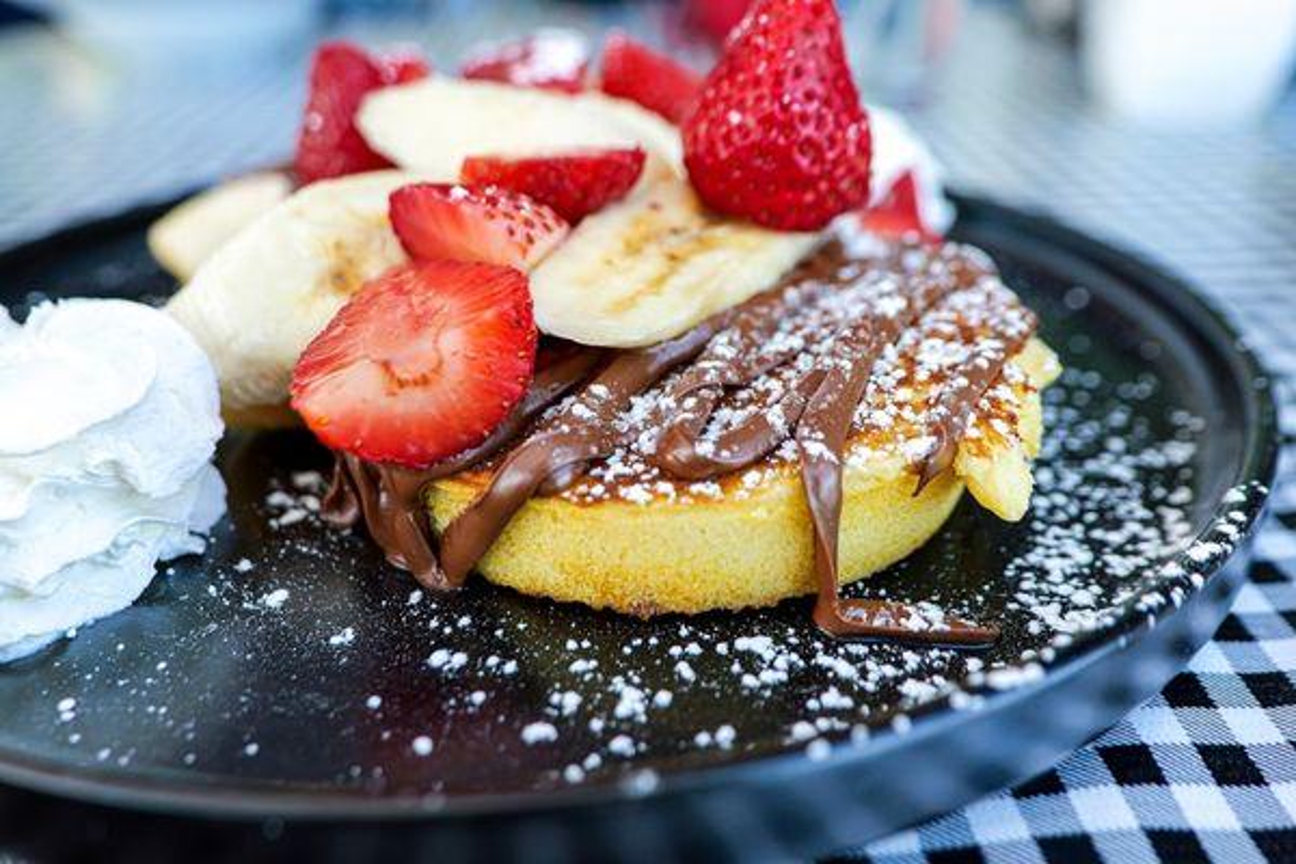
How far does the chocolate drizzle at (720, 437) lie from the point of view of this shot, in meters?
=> Close to 0.254 m.
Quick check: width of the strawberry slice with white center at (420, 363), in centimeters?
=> I'd put it at 3.6 cm.
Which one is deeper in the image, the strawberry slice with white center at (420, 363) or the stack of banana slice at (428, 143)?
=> The stack of banana slice.
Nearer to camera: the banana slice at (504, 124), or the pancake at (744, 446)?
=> The nearer one is the pancake.
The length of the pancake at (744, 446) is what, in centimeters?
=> Estimated 9.9 cm.
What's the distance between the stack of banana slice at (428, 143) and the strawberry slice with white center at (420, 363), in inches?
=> Close to 2.7 in.
